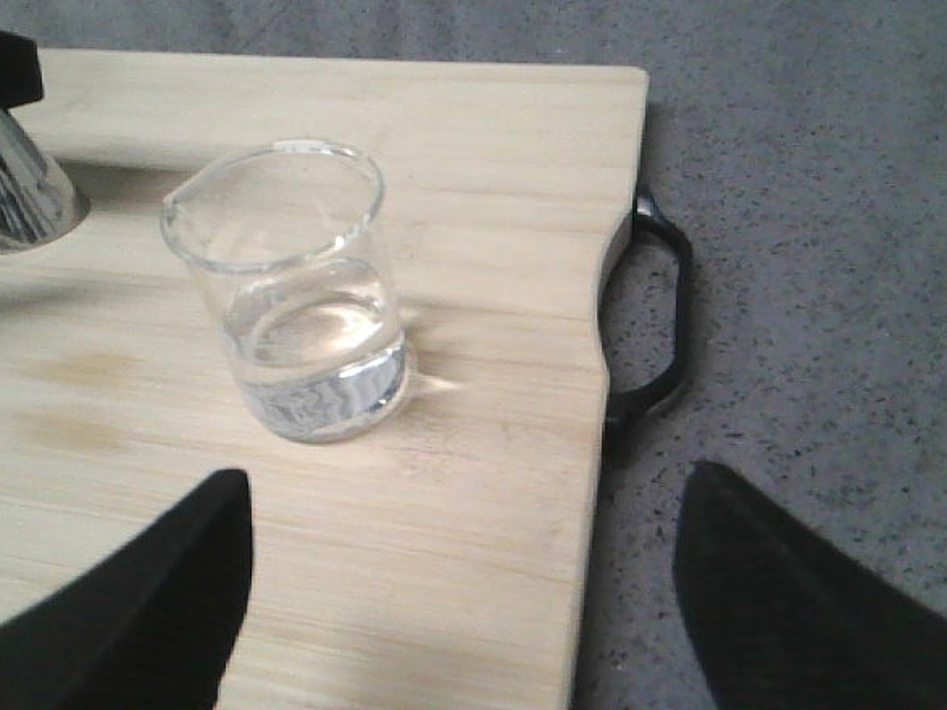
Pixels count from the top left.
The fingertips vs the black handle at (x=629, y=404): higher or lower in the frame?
Lower.
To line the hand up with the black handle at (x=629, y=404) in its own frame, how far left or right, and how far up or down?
41mm right, 27mm down.
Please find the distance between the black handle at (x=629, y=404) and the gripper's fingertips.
100mm.
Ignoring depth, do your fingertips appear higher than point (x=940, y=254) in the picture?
No.
